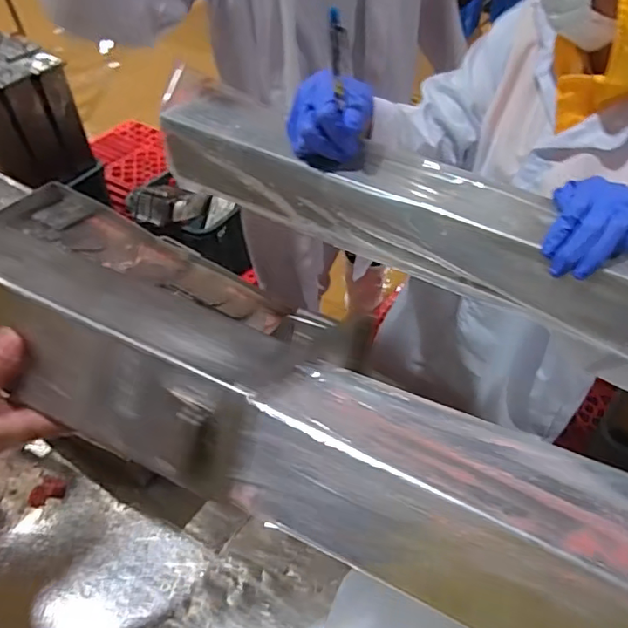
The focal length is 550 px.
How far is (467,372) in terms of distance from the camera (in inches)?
38.91

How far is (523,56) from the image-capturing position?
71.2 centimetres

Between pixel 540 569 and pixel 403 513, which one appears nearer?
pixel 540 569

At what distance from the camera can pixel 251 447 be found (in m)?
0.358

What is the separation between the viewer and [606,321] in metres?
0.465

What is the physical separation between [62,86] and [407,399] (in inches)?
72.17

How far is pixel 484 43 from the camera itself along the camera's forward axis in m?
0.745

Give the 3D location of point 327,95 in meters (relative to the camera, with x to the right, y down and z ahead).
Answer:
(0.016, -0.196, 0.512)

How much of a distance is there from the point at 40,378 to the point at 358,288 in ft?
4.965

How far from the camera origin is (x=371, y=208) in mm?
537

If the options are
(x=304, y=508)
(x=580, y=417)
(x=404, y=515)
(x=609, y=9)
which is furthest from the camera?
(x=580, y=417)

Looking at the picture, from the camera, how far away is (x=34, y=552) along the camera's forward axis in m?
0.854

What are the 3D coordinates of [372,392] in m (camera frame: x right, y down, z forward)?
(0.044, 0.057, 0.390)

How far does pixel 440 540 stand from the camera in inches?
11.74

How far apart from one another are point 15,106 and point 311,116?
1.515 meters

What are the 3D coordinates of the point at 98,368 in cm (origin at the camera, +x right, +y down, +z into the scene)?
(-14.8, 4.0, 41.2)

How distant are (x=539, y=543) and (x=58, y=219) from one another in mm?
1273

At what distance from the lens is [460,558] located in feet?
0.966

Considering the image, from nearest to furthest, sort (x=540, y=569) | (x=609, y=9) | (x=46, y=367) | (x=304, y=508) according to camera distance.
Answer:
1. (x=540, y=569)
2. (x=304, y=508)
3. (x=46, y=367)
4. (x=609, y=9)

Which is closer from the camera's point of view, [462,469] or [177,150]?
[462,469]

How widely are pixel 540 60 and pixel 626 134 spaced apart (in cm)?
16.1

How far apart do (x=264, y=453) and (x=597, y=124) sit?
55.6 cm

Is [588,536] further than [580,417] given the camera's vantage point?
No
